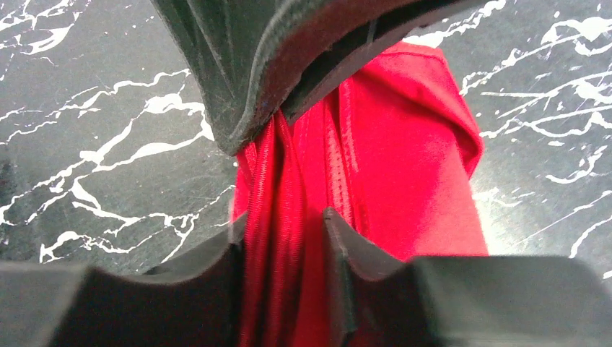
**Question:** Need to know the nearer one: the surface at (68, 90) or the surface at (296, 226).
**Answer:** surface at (296, 226)

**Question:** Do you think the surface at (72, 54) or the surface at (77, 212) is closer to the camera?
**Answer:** surface at (77, 212)

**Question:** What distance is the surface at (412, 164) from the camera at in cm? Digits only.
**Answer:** 15.8

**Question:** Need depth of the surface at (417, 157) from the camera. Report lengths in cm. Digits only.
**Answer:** 15.9

